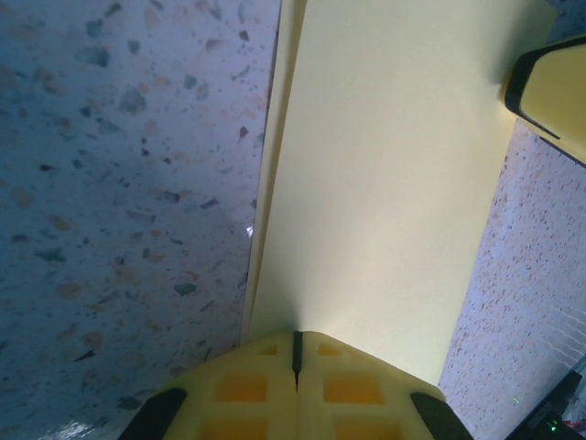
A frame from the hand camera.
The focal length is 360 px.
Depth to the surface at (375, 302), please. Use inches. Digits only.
4.4
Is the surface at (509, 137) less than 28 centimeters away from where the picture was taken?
Yes.
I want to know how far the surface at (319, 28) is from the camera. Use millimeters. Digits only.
65
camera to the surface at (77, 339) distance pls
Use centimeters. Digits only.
6.0
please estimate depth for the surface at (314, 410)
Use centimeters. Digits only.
5.7
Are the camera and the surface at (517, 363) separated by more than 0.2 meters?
Yes.
